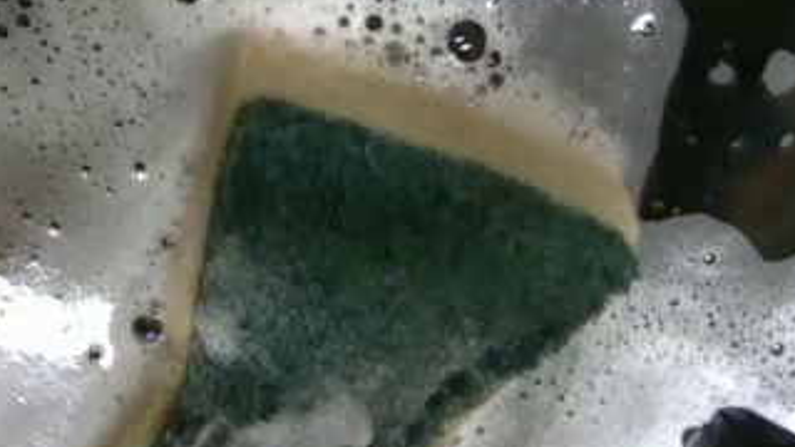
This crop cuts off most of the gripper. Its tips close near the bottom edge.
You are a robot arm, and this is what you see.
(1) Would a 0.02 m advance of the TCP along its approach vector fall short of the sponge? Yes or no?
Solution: No.
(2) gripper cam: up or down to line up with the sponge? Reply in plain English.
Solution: In the camera picture, the vertical way to aim at the sponge is up.
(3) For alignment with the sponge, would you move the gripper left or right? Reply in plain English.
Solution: Relative to the gripper, the sponge is on the right.
